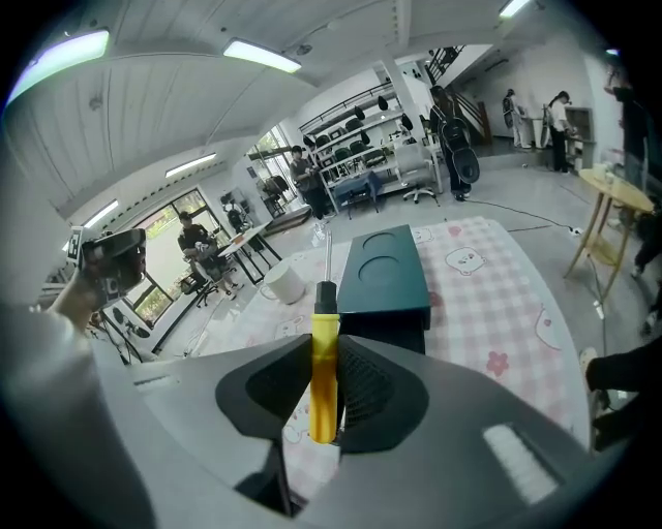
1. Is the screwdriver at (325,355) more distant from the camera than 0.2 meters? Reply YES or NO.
NO
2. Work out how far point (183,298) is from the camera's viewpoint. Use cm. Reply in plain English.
Point (183,298) sits 339.6 centimeters from the camera.
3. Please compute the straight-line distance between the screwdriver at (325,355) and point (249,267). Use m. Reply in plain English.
The estimated distance from point (249,267) to the screwdriver at (325,355) is 3.704 meters.
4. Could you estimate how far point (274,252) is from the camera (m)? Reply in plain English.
The distance between the lens and point (274,252) is 2.489 meters.
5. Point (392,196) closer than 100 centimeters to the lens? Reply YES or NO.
NO
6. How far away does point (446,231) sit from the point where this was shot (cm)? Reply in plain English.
From where the picture was taken, point (446,231) is about 36.1 centimeters away.
